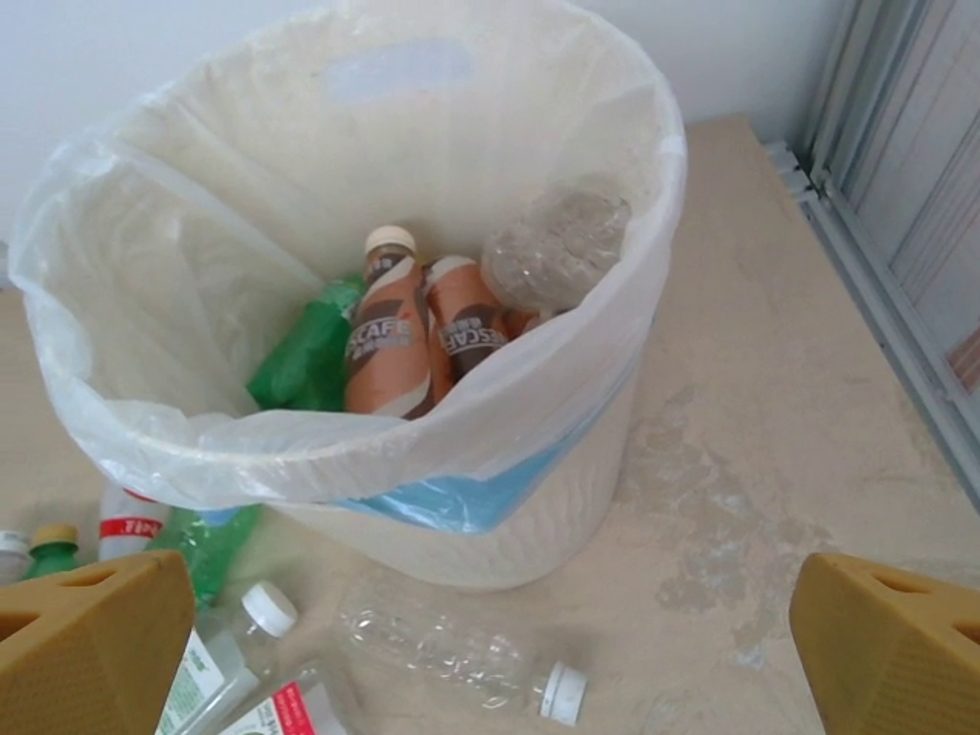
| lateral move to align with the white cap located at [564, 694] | 43 millimetres to the right |
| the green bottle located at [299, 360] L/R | left |
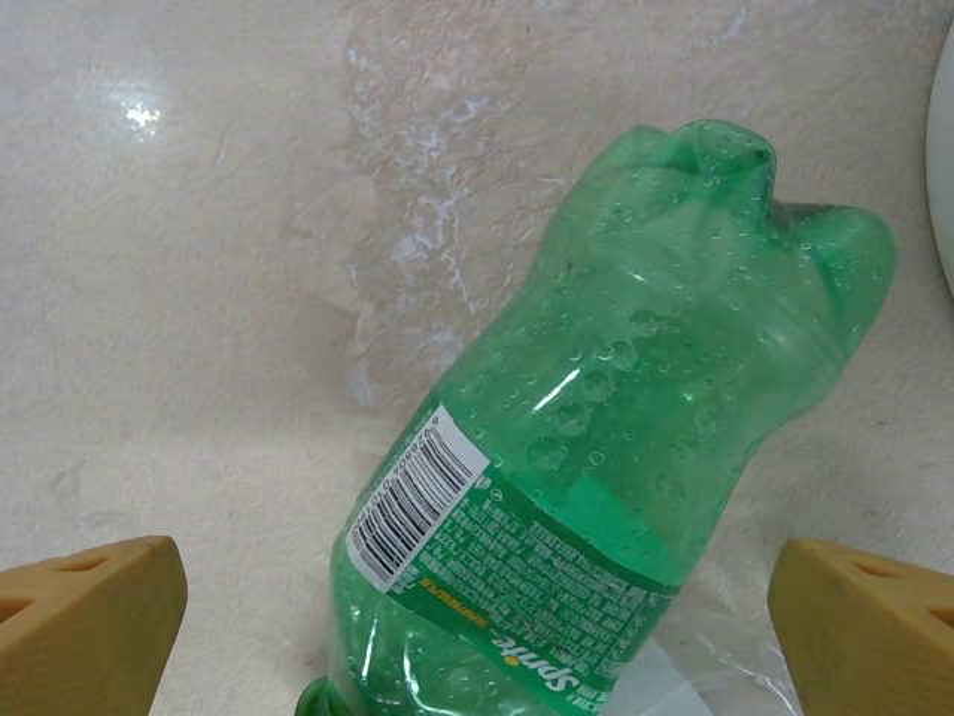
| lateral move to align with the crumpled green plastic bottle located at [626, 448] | 24 millimetres to the right |
